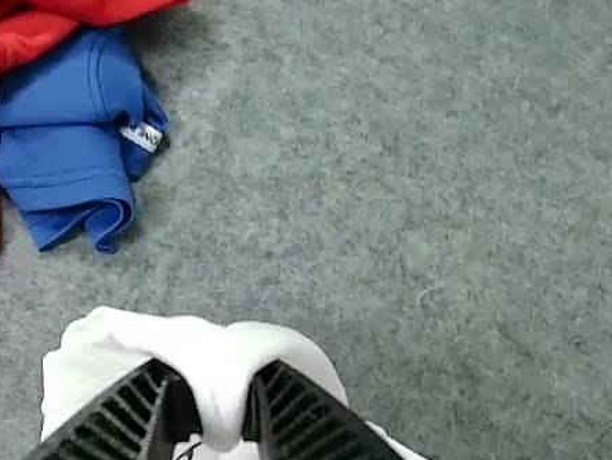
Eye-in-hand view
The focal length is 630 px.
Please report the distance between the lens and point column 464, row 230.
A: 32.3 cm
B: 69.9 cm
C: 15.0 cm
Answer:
A
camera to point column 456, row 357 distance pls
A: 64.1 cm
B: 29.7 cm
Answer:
B
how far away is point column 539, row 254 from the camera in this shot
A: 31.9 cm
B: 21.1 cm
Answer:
A
